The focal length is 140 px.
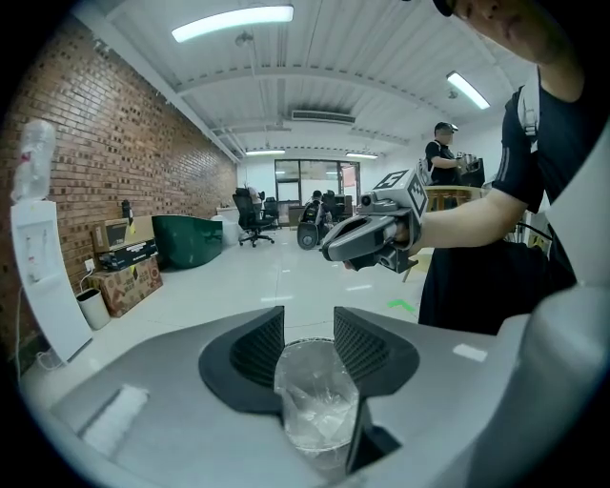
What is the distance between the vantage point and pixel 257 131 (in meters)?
2.844

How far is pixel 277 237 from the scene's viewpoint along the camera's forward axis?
10.818ft

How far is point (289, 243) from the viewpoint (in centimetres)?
267.1

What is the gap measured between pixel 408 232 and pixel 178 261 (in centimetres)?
211.9

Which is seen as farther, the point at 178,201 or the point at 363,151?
the point at 363,151

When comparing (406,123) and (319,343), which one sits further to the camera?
(406,123)

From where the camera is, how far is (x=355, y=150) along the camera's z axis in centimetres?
434.8

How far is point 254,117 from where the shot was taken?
97.61 inches

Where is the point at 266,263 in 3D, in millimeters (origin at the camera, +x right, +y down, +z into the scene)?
(-494, 294, 1674)

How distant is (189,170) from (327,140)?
360.7 centimetres

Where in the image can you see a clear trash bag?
(314, 405)

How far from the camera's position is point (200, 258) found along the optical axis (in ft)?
5.191

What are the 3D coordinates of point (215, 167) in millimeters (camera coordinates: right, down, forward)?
(-2236, -1756, 2944)

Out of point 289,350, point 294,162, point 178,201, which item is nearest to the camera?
point 289,350

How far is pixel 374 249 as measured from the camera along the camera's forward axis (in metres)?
0.177

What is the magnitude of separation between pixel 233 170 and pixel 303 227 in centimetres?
374.6

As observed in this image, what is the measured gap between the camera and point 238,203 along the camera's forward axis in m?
2.561

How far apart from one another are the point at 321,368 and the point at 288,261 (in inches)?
57.78
